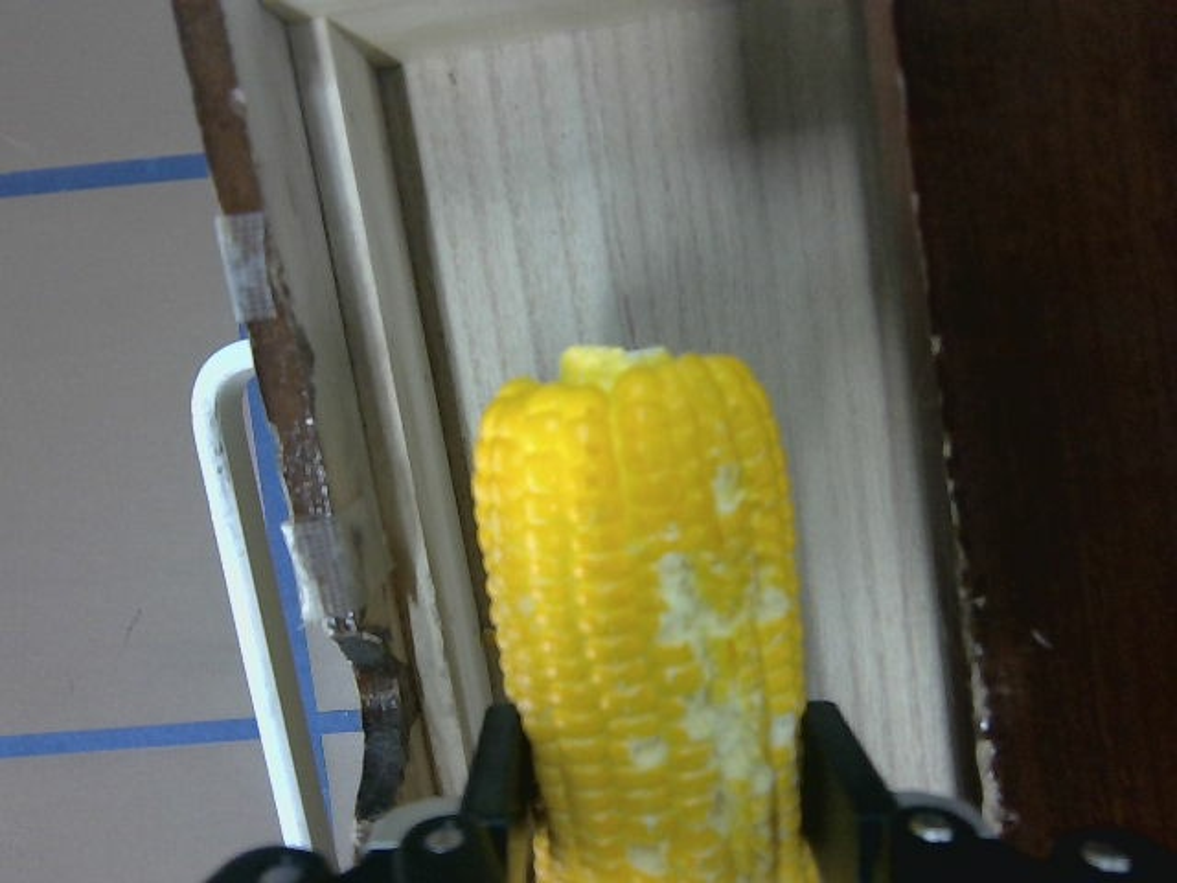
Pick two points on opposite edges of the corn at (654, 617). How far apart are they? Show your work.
Physical size ≈ 5.1 cm
Opposite edges: (495, 628), (800, 607)
Apparent size = √((800 − 495)² + (628 − 607)²) = 306 px
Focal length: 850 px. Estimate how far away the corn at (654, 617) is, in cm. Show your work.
Depth = focal length × physical size / apparent size = 850 × 5.1 / 306 = 14.2 cm
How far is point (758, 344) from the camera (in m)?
0.24
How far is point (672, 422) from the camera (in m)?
0.13
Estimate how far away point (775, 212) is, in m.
0.23
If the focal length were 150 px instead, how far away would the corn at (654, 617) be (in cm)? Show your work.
Depth = focal length × physical size / apparent size = 150 × 5.1 / 306 = 2.5 cm
